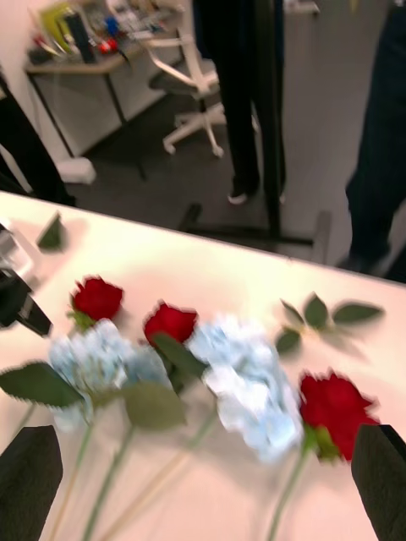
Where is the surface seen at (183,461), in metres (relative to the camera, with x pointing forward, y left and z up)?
(0.382, 0.017, -0.219)

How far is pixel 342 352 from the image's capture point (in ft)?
1.414

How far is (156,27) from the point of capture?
6.774ft

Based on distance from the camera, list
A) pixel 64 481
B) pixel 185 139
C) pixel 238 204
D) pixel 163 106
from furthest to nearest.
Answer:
pixel 163 106 → pixel 185 139 → pixel 238 204 → pixel 64 481

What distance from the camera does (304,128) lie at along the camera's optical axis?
223.4 cm

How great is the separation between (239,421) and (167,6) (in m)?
2.916

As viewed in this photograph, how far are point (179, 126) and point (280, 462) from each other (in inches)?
103.77

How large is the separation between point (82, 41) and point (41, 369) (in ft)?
6.540

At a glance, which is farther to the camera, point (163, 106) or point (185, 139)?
point (163, 106)

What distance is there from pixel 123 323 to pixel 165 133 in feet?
7.927

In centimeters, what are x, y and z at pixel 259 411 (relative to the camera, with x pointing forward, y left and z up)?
(31.8, -5.8, -13.4)

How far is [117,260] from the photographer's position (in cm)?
64.1

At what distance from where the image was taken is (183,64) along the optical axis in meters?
2.230

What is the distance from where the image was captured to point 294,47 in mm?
3262

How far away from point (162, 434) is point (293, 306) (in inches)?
9.95

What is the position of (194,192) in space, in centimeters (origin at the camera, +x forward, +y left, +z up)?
(202.0, 2.8, 48.2)

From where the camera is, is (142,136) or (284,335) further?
(142,136)

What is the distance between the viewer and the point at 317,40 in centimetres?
325.9

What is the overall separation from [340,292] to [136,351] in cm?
30.7

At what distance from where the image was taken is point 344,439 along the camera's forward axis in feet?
1.041

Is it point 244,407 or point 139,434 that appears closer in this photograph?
point 244,407

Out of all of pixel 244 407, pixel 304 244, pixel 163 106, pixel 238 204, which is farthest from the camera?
pixel 163 106

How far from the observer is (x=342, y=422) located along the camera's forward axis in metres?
0.317
